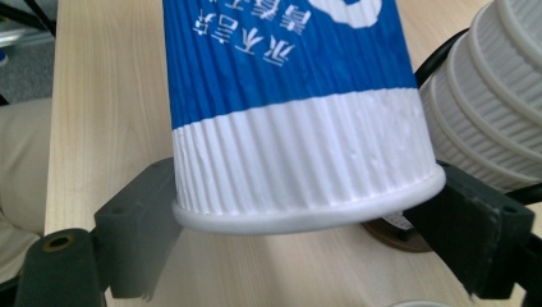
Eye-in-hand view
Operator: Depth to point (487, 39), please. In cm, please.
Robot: 10 cm from the camera.
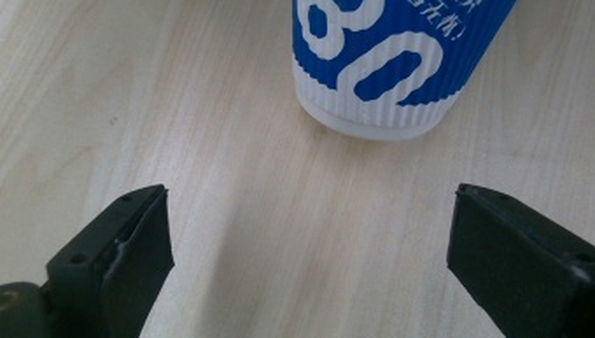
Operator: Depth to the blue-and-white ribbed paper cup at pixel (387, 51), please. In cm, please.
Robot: 11 cm from the camera.
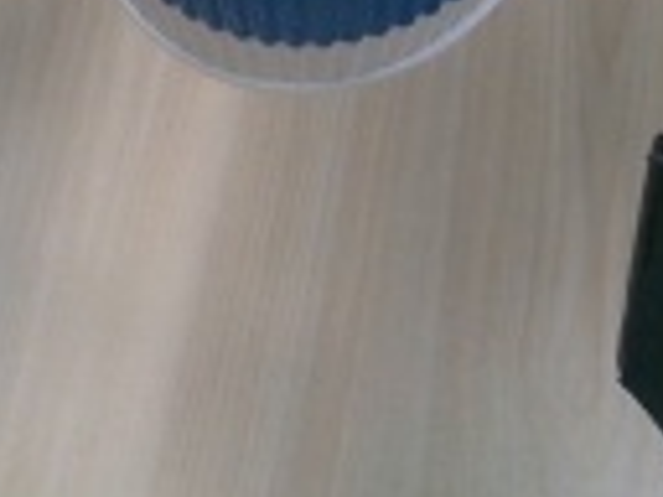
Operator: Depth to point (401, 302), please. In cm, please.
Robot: 28 cm from the camera.
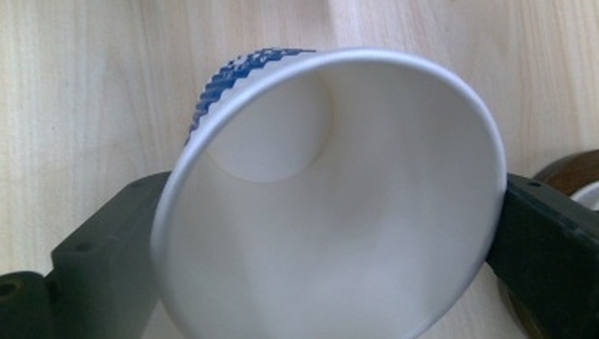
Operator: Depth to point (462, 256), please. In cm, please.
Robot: 9 cm from the camera.
